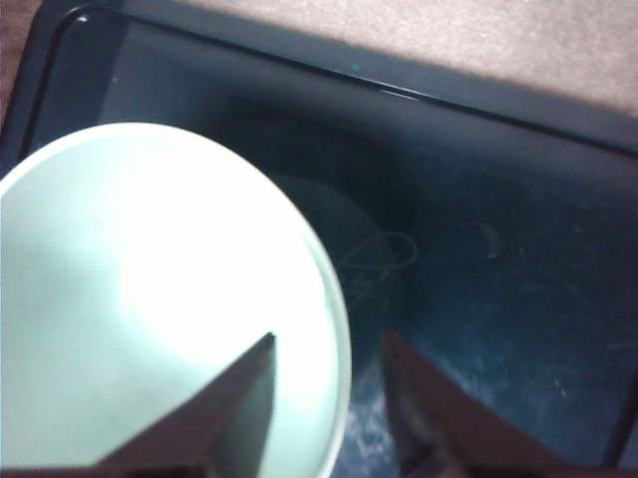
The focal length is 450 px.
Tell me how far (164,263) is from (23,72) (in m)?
0.108

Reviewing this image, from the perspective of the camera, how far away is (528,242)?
0.144 metres

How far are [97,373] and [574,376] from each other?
0.516 feet

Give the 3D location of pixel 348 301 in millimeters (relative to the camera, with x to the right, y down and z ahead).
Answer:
(8, 22, 158)

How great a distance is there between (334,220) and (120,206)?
0.232ft

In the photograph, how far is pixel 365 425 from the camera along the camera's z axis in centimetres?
15.6

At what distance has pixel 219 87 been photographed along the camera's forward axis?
17.0cm

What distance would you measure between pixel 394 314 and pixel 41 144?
161 mm

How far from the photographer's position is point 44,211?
0.434 ft

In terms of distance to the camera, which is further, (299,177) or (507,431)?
(299,177)

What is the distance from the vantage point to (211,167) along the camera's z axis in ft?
0.438

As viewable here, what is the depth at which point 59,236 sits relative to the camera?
0.141 m

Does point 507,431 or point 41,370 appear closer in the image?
point 507,431

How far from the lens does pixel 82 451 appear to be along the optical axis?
146mm

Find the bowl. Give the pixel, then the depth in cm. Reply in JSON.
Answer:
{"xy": [151, 300], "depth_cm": 16.6}

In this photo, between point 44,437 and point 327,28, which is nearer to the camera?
point 44,437

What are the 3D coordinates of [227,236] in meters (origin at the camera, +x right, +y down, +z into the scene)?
(-0.035, 0.000, 0.158)

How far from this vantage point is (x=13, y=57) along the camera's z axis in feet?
0.643
